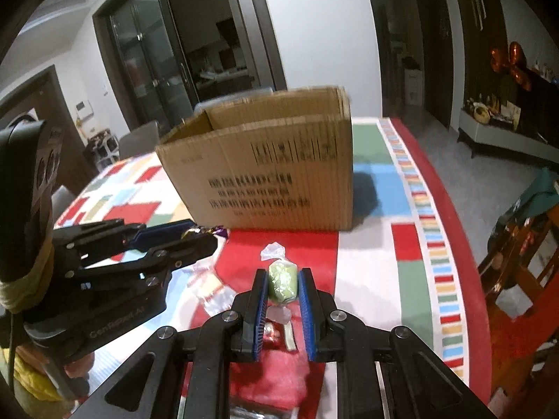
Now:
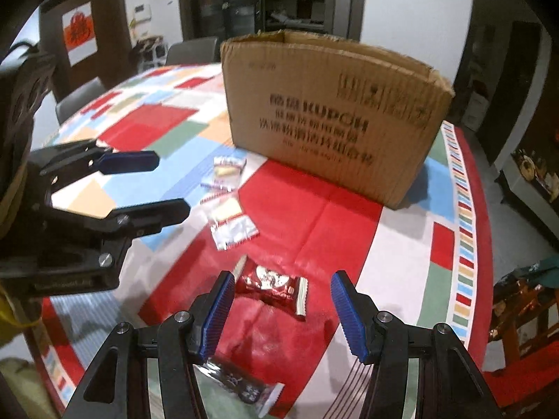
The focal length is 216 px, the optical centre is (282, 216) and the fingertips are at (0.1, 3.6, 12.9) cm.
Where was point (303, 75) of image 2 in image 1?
[225, 156]
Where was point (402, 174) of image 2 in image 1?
[339, 201]
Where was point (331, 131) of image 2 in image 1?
[266, 193]
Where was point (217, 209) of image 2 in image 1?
[202, 287]
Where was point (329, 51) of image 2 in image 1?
[235, 131]
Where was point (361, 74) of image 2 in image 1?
[266, 139]
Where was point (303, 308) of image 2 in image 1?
[293, 343]
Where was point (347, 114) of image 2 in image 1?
[271, 174]
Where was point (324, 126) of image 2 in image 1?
[259, 191]
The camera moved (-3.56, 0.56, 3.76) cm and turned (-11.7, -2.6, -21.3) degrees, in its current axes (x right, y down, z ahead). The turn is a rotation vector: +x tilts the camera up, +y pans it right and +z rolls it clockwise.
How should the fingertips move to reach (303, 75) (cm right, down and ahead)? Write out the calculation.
Match in image 1: (225, 156)
Lens distortion: too large to triangulate
Depth ≈ 16.4 cm
Right of the camera ≈ 1.9 cm
Down from the camera ≈ -12.7 cm
Offset = (right, down, depth) - fingertips = (1.9, -12.7, 16.4) - (0.1, 3.6, 12.9) = (1.8, -16.3, 3.5) cm
Between the fingers? no
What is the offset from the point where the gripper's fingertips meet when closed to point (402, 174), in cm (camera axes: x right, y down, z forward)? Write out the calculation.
Match in image 1: (339, 201)
Lens distortion: too large to triangulate
Depth ≈ 18.8 cm
Right of the camera ≈ 11.9 cm
Down from the camera ≈ -4.1 cm
Offset = (right, down, depth) - fingertips = (11.9, -4.1, 18.8) - (0.1, 3.6, 12.9) = (11.8, -7.7, 5.9) cm
Between the fingers? no
